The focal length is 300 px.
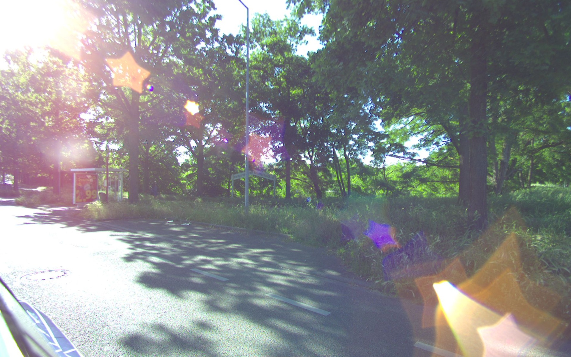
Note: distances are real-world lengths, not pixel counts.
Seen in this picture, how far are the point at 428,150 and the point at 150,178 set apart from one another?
1216 inches

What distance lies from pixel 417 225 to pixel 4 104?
30351 mm

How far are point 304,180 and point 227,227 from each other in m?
16.7

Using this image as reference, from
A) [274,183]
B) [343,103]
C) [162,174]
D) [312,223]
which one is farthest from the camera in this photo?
[162,174]

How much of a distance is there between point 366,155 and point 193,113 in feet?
39.4

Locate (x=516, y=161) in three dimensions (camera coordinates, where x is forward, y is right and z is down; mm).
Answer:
(32050, 25390, -1651)

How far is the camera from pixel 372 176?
25085mm

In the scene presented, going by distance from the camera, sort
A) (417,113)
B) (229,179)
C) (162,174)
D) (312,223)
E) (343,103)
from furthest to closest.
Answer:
(162,174)
(229,179)
(417,113)
(312,223)
(343,103)

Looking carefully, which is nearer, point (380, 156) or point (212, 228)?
point (212, 228)

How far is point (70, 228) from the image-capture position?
34.8 feet

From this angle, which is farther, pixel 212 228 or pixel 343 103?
pixel 212 228

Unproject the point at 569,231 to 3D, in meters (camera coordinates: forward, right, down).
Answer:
(5.49, 5.35, 0.97)

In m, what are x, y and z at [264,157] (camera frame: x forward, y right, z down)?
(17.80, -0.98, -1.15)

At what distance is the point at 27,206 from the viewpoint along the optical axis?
21.4 metres

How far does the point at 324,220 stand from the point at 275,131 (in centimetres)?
844

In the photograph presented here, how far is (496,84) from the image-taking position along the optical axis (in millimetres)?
4666

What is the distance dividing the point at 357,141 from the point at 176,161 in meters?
22.9

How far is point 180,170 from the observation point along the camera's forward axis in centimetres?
3581

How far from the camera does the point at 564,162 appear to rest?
42.3 meters

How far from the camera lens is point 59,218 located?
14218 mm

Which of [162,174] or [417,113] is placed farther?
[162,174]

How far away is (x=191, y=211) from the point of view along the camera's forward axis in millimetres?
12436

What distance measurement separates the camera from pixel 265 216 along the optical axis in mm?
10197
